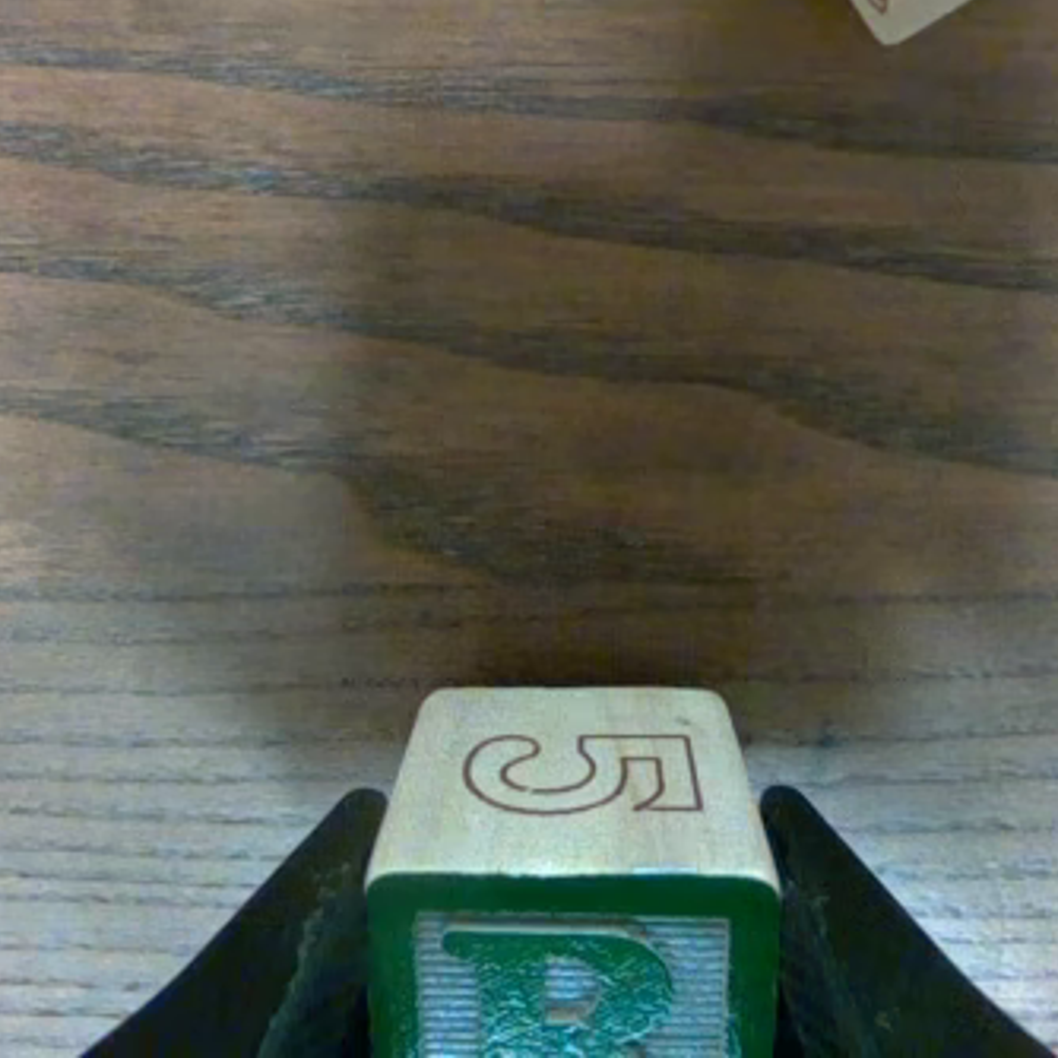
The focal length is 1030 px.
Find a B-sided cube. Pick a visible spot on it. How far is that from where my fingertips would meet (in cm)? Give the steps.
Where the fingertips would meet: pixel (541, 853), depth: about 9.5 cm
B-sided cube: pixel (568, 866), depth: about 7.3 cm
Forward = object depth - fingertip depth = 7.3 - 9.5 = -2.2 cm
Right of the fingertips: about 0.2 cm
Down from the fingertips: about -0.7 cm
Distance = sqrt(forward^2 + right^2 + down^2) = sqrt((-2.2)^2 + 0.2^2 + (-0.7)^2) = 2.3 cm
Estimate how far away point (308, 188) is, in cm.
10.2
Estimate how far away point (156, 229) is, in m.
0.10
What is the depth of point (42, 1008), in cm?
11.6
